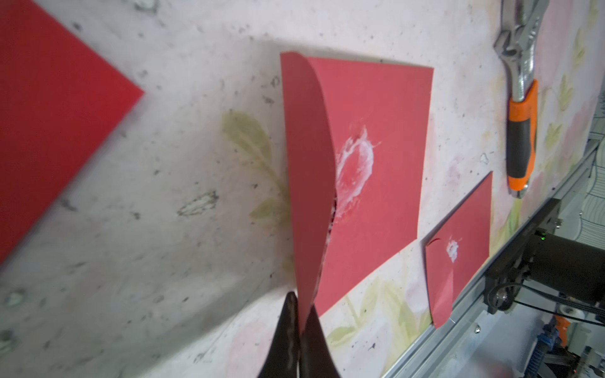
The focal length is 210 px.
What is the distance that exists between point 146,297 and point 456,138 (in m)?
0.21

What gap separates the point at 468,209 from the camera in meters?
0.19

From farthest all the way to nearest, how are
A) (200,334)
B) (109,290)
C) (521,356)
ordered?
(521,356)
(200,334)
(109,290)

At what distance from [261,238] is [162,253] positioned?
0.126ft

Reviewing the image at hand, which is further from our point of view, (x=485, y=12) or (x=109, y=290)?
(x=485, y=12)

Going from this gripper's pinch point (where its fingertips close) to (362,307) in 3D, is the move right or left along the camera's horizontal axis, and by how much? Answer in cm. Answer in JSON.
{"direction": "right", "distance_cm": 4.5}

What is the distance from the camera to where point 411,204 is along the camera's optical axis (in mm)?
147

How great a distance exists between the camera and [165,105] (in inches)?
2.75

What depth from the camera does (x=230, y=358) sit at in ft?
0.34

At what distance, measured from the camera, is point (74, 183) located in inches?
2.49

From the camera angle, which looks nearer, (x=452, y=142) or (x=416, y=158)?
(x=416, y=158)

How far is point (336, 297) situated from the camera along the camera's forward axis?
0.13 metres

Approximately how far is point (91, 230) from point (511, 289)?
403mm

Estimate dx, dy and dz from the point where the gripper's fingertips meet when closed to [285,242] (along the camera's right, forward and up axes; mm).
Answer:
(-6, 10, 23)

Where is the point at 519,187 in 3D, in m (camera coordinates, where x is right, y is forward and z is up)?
(0.230, 0.220, -0.004)

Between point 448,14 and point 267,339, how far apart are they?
0.20 meters

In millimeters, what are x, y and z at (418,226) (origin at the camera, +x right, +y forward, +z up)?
(92, 161, -31)

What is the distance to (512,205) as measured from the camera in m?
0.25

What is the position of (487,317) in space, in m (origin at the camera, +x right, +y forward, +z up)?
(0.248, 0.277, -0.164)

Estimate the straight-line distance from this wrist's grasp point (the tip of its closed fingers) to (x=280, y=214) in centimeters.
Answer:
3.8

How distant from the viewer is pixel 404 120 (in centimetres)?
12.4

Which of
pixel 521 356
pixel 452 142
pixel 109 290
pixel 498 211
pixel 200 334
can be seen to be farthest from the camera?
pixel 521 356

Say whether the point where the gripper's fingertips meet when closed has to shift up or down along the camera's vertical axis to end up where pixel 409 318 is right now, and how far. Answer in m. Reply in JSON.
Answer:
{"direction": "down", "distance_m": 0.061}

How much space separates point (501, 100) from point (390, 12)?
0.15 meters

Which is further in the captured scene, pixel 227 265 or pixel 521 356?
pixel 521 356

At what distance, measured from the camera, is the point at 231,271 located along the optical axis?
94 mm

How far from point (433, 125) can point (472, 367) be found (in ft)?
1.14
